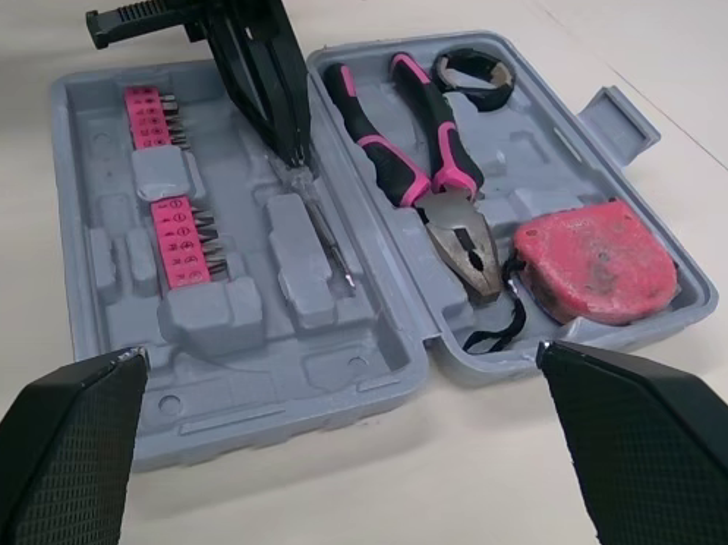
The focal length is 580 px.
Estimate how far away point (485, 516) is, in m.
0.197
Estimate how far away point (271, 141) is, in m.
0.254
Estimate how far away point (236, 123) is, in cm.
28.4
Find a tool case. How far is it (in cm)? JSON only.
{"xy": [271, 352], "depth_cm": 21.6}
